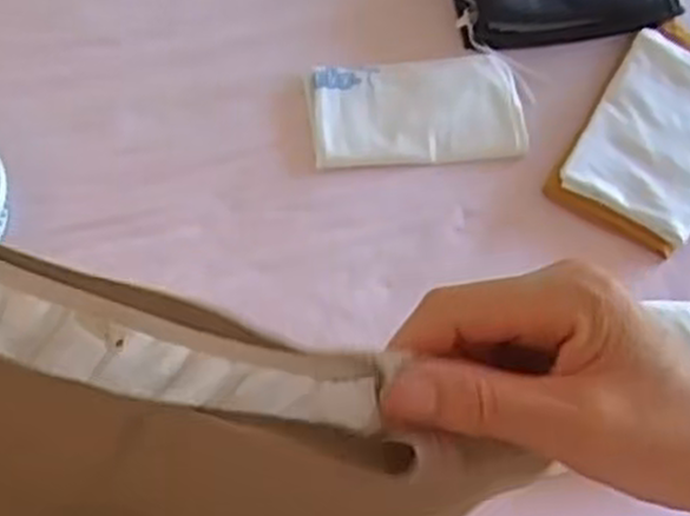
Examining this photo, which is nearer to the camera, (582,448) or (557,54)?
(582,448)

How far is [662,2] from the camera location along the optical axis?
1.126 metres

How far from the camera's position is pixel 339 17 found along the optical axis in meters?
1.175

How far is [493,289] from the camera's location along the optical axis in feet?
0.935

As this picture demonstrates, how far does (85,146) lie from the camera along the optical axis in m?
1.095

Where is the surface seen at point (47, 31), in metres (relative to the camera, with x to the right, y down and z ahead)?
(-0.380, -0.290, 1.184)

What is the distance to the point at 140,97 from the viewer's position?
1.128 meters

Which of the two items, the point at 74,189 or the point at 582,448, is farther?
the point at 74,189

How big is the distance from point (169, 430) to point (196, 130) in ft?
2.742

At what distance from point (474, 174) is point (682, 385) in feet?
2.680

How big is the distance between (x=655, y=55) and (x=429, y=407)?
0.936 m

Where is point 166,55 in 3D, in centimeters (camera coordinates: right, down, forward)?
(-22.3, -25.3, 116.0)

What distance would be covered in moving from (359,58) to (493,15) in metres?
0.170

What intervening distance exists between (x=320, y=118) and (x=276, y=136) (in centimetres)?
5.6

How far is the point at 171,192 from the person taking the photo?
3.478 ft

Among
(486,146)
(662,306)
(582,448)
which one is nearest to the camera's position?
(582,448)

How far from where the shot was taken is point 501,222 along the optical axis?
104.6cm

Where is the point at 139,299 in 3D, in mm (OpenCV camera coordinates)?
(-56, 11, 249)

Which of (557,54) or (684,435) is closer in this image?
(684,435)

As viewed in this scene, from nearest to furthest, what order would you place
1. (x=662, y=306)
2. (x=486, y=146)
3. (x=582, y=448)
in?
(x=582, y=448) → (x=662, y=306) → (x=486, y=146)

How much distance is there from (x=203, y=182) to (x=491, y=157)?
0.335 metres

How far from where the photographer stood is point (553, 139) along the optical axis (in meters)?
1.081

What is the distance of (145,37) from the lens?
46.34 inches
